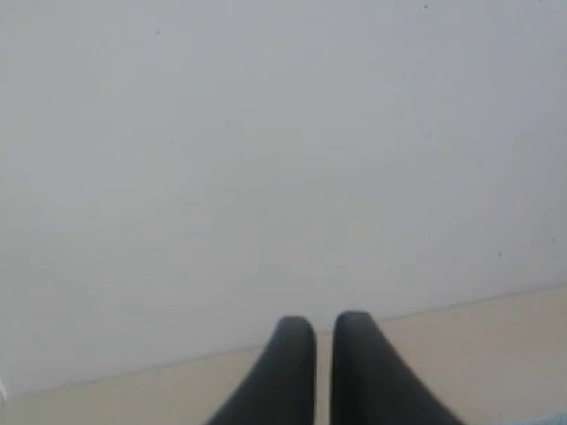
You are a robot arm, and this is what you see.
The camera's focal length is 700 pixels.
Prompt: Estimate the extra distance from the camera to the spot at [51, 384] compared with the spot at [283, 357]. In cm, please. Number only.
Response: 66.0

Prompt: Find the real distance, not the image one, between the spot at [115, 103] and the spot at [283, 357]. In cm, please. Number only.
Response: 56.6

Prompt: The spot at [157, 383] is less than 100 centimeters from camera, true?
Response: Yep.

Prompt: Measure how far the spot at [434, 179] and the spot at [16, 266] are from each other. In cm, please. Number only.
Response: 41.3

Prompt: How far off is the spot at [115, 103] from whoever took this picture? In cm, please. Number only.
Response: 63.1

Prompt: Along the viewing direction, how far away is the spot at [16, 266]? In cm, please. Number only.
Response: 70.4

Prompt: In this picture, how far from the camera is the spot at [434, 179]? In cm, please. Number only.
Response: 63.8

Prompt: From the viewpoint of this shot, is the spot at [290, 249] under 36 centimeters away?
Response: Nope.

